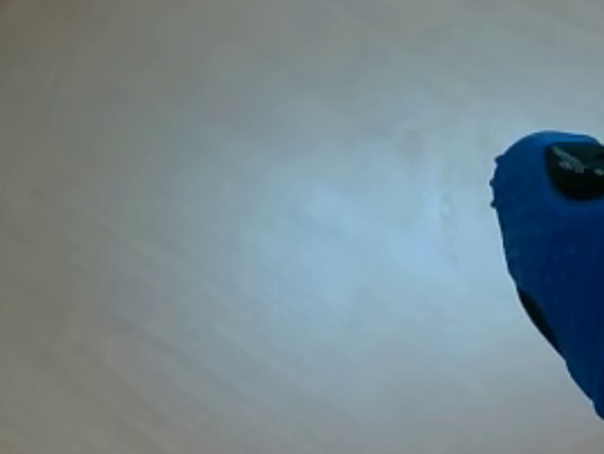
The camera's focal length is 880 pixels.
In camera coordinates, pixel [295, 84] has a depth of 13.1 in.
In camera coordinates, pixel [239, 158] has a depth of 12.6 in.
In camera coordinates, pixel [427, 450] has a depth of 12.2 in.
In camera coordinates, pixel [432, 138] has a depth of 13.4 in.
In camera coordinates, pixel [497, 151] has a depth of 13.6 in.
